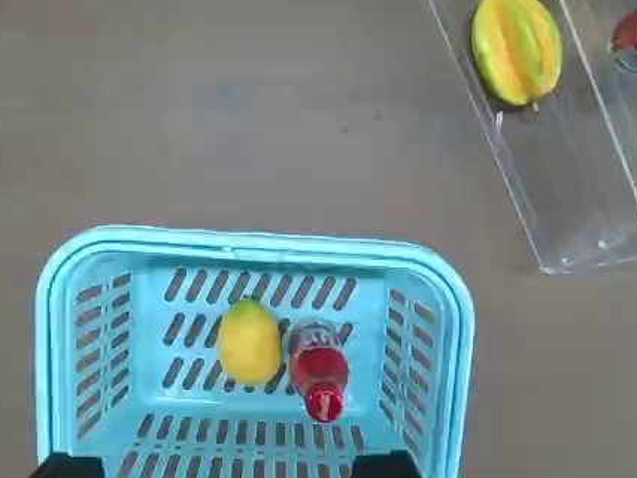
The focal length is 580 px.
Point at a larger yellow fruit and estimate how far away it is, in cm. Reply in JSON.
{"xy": [516, 48], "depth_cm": 50.1}
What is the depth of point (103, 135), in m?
0.58
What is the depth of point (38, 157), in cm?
58.3
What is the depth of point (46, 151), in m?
0.58
